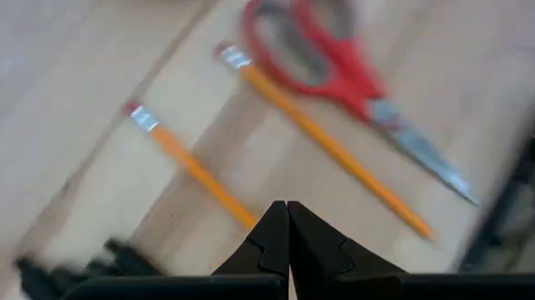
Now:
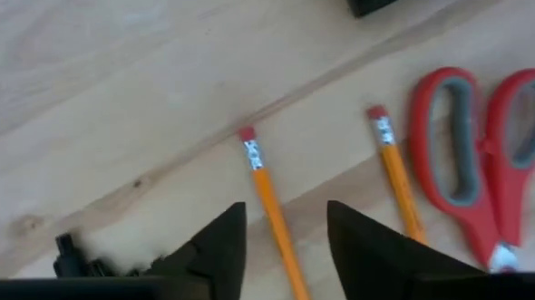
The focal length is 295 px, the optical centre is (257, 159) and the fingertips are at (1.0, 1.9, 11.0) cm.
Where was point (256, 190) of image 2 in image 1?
[164, 149]
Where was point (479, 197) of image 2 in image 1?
[331, 71]
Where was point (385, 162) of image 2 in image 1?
[252, 82]
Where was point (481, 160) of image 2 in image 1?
[318, 47]
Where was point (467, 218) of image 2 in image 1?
[333, 91]
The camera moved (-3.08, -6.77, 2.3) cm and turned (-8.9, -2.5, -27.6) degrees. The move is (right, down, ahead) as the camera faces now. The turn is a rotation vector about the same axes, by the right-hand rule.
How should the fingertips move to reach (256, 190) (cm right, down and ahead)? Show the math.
Match in image 1: (164, 149)
Lens distortion: small
Corrected for the turn = (164, 149) rotated by (8.9, 2.5, 27.6) degrees = (201, 65)
Disparity in y = 65 - 190 = -125 px
Pixels from centre = 65 - 159 = -94 px
Depth = (focal length * move down - pixels from centre * move ahead) / disparity = (295 * (-6.77) - (-94) * 2.3) / (-125) = (-1997.15 - (-216.2)) / (-125) = -1780.95 / (-125) = 14.2 cm
Right of the camera = (x - centre x) * depth / focal length = (256 - 257) * 14.2 / 295 = 0.0 cm
Down from the camera = (y - centre y) * depth / focal length = (190 - 159) * 14.2 / 295 = 1.5 cm
Offset = (right, down, depth) - fingertips = (0.0, 1.5, 14.2) - (1.0, 1.9, 11.0) = (-1.0, -0.4, 3.2) cm
Between the fingers? no
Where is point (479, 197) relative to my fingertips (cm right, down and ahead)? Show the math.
Match in image 1: (331, 71)
Lens distortion: small
Corrected for the turn = (331, 71) rotated by (8.9, 2.5, 27.6) degrees = (394, 70)
Disparity in y = 70 - 197 = -127 px
Pixels from centre = 70 - 159 = -89 px
Depth = (focal length * move down - pixels from centre * move ahead) / disparity = (295 * (-6.77) - (-89) * 2.3) / (-127) = (-1997.15 - (-204.7)) / (-127) = -1792.45 / (-127) = 14.1 cm
Right of the camera = (x - centre x) * depth / focal length = (479 - 257) * 14.1 / 295 = 10.6 cm
Down from the camera = (y - centre y) * depth / focal length = (197 - 159) * 14.1 / 295 = 1.8 cm
Offset = (right, down, depth) - fingertips = (10.6, 1.8, 14.1) - (1.0, 1.9, 11.0) = (9.6, -0.1, 3.1) cm
Between the fingers? no
